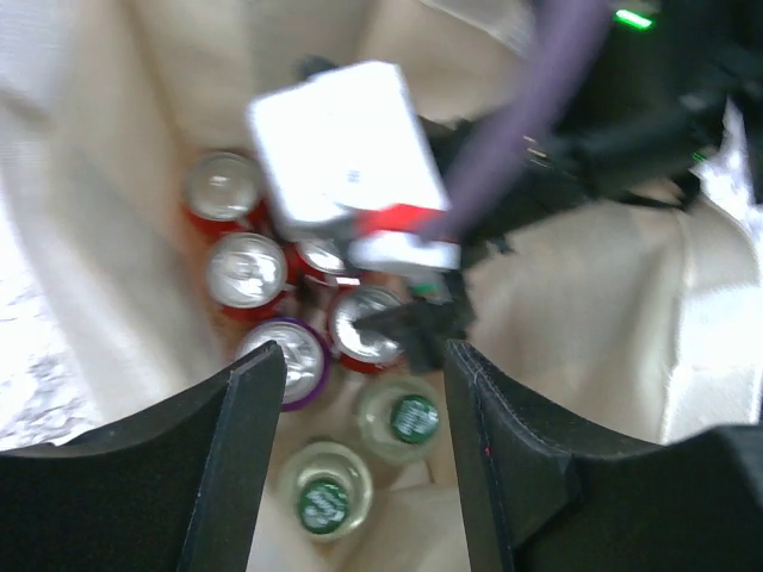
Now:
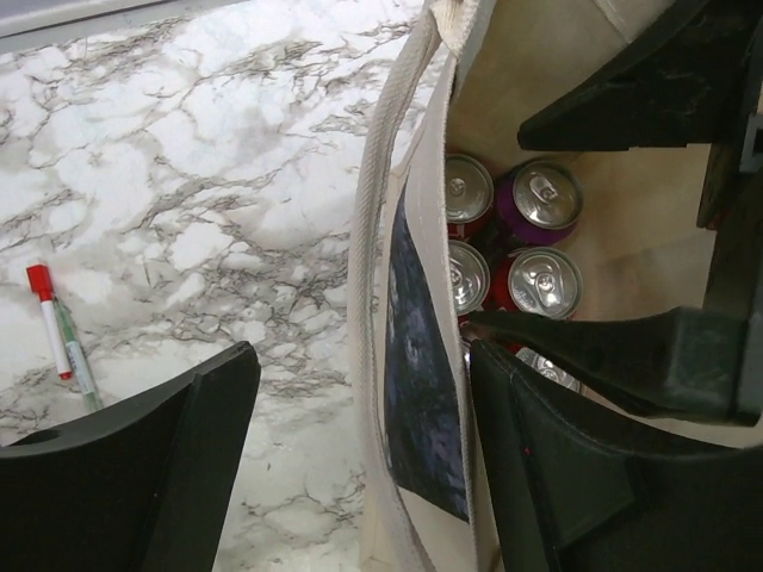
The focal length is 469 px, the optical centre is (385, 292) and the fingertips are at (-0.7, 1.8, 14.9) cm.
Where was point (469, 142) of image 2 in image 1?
[214, 141]
